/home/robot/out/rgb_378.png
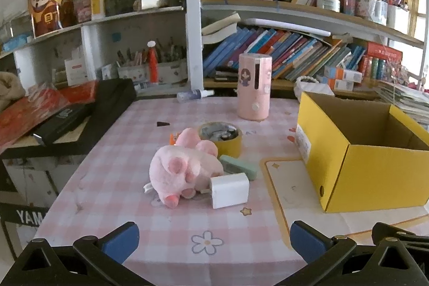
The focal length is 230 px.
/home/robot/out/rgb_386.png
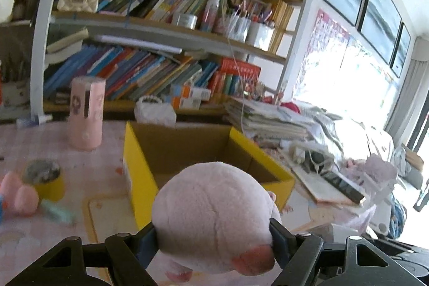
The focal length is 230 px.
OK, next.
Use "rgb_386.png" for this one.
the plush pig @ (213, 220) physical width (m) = 0.07
